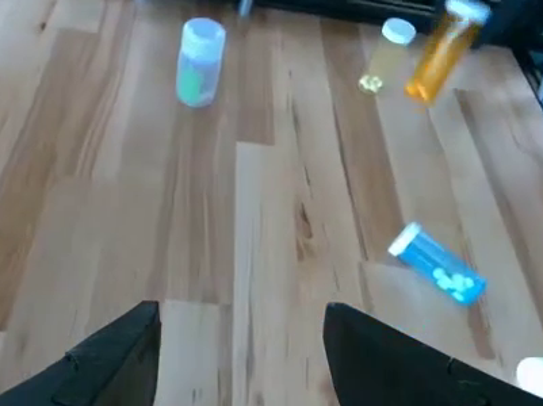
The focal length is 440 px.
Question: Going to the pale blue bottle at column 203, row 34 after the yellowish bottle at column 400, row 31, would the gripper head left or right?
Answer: left

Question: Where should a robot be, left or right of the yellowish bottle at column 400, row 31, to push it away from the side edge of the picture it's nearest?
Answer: right

